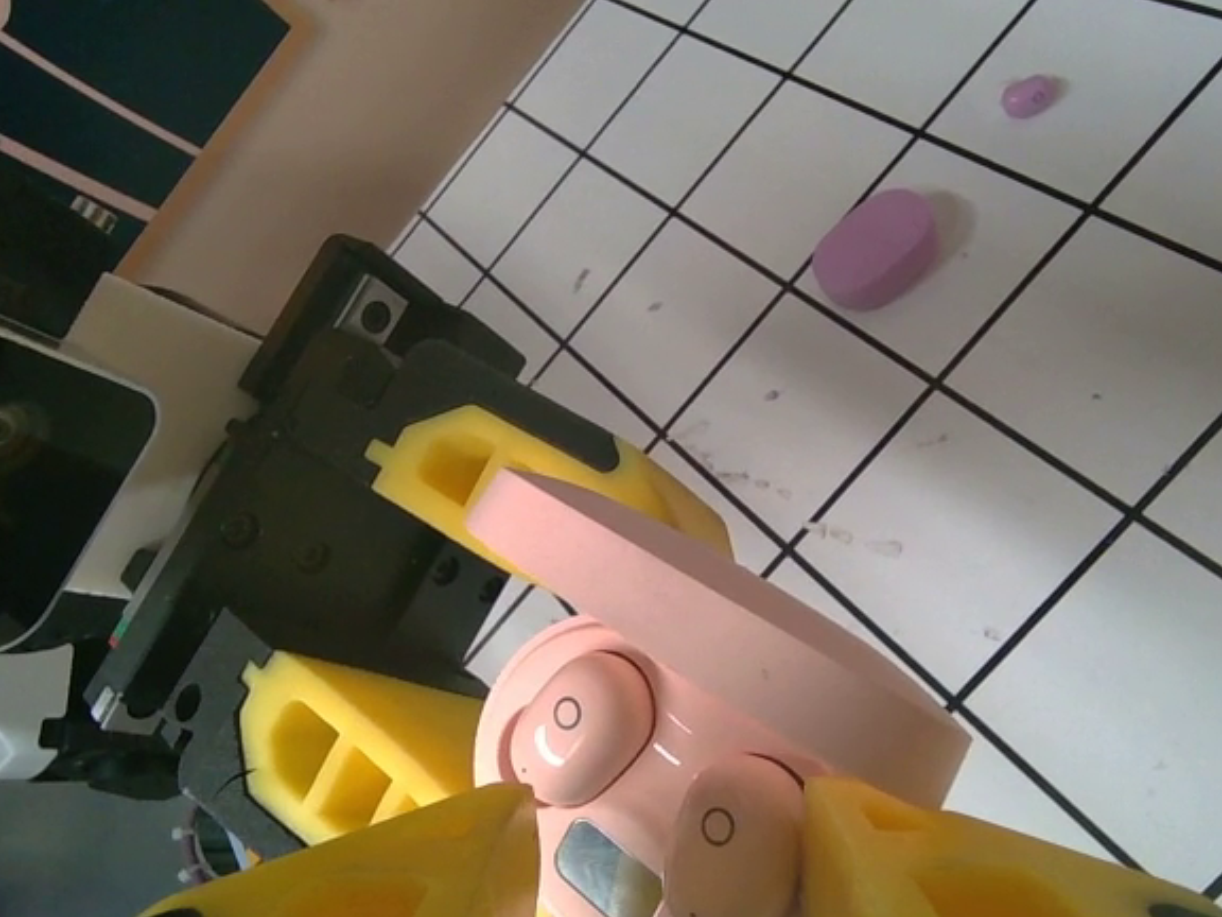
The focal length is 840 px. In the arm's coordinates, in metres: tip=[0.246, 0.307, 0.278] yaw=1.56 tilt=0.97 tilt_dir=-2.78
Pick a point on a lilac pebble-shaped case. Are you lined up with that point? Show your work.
Lilac pebble-shaped case: at (877, 245)
Going straight down, the gripper lands at: (671, 823)
Gap right in the picture ≈ -0.007 m (as if seen from straight overhead; perspective puts the point's pixel right of the landing spot)
Gap up in the picture ≈ 0.262 m
Picture right, in the arm's axes = (cos(yaw), sin(yaw)) = (cos(1.56), sin(1.56)) = (0.011, 1.000)
Picture up, in the arm's axes = (-sin(yaw), cos(yaw)) = (-1.000, 0.011)
Move = gap right * picture right + gap up * picture up = -0.007 * (0.011, 1.000) + 0.262 * (-1.000, 0.011) = (-0.262, -0.004) m
New position = tip + move = (0.246, 0.307) + (-0.262, -0.004) = (-0.016, 0.303) m
Distance to move = sqrt((-0.262)^2 + (-0.004)^2) = 0.262 m
Lined up (within 0.02 m)? 0.262 >= 0.02, so no
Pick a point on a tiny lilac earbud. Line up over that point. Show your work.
Tiny lilac earbud: at (1030, 94)
Going straight down, the gripper lands at: (671, 823)
Gap right in the picture ≈ 0.070 m
Gap up in the picture ≈ 0.327 m
Picture right, in the arm's axes = (cos(yaw), sin(yaw)) = (cos(1.56), sin(1.56)) = (0.011, 1.000)
Picture up, in the arm's axes = (-sin(yaw), cos(yaw)) = (-1.000, 0.011)
Move = gap right * picture right + gap up * picture up = 0.070 * (0.011, 1.000) + 0.327 * (-1.000, 0.011) = (-0.326, 0.074) m
New position = tip + move = (0.246, 0.307) + (-0.326, 0.074) = (-0.080, 0.381) m
Distance to move = sqrt((-0.326)^2 + 0.074^2) = 0.334 m
Lined up before the move (within 0.02 m)? 0.334 >= 0.02, so no
